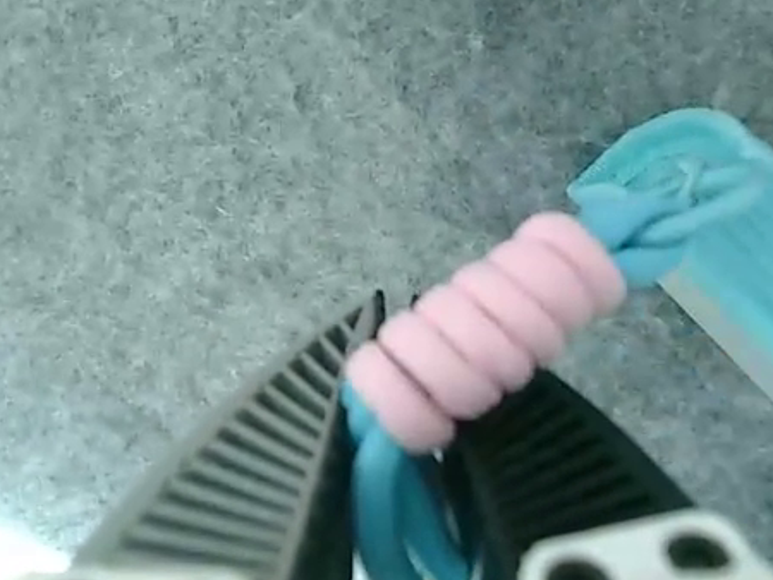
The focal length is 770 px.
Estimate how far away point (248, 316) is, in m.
0.235
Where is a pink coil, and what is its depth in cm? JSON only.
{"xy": [444, 361], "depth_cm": 9.5}
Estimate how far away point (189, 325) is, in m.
0.237
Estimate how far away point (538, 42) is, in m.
0.222
